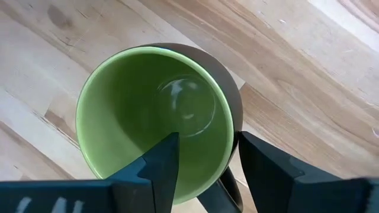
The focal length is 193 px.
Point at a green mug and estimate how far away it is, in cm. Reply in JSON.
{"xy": [148, 112], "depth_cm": 14.6}
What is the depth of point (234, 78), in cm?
19.0
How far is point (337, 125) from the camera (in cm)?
18.3
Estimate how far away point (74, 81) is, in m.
0.22
